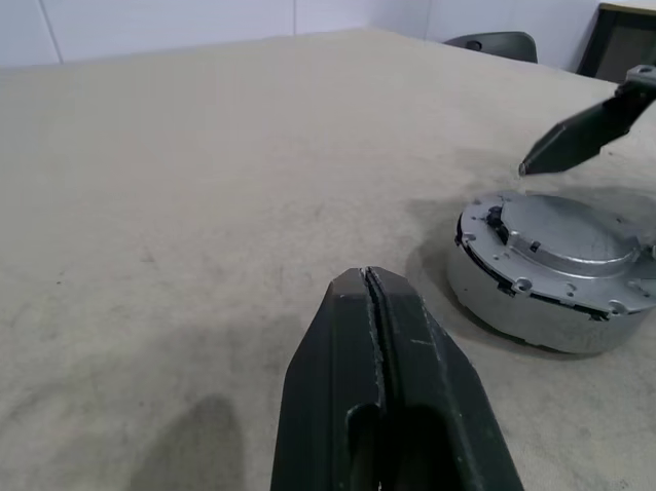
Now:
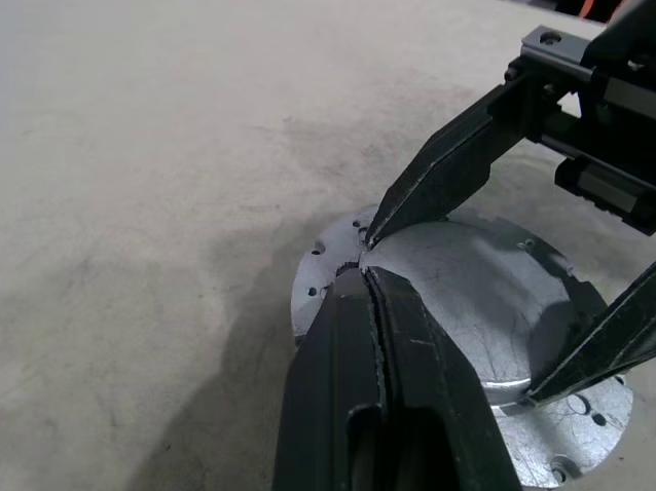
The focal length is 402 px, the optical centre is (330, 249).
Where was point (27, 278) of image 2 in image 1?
[279, 218]
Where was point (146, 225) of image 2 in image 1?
[346, 204]
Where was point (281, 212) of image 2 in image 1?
[434, 210]
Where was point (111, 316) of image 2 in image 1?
[328, 243]
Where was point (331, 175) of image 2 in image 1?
[471, 194]
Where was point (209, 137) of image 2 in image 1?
[384, 163]
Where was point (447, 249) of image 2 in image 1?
[555, 217]
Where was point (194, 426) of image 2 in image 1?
hidden
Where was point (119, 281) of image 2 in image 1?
[332, 228]
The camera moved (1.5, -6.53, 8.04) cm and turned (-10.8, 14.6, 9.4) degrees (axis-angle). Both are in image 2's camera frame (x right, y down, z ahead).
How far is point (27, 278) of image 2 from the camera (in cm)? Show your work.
Same point in image 1: (279, 218)
Lens distortion: too large to triangulate
Estimated depth ≈ 14.8 cm
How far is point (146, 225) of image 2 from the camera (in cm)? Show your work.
Same point in image 1: (346, 204)
Lens distortion: small
With the camera's turn undone = (346, 204) rotated by (10.8, -14.6, -9.4) degrees = (226, 129)
Parallax in y = 129 - 225 = -96 px
Pixels from centre = 129 - 249 = -120 px
Depth = (focal length × move down - pixels from centre × move ahead) / parallax = (402 × (-6.53) - (-120) × 8.04) / (-96) = (-2625.06 - (-964.8)) / (-96) = -1660.26 / (-96) = 17.3 cm
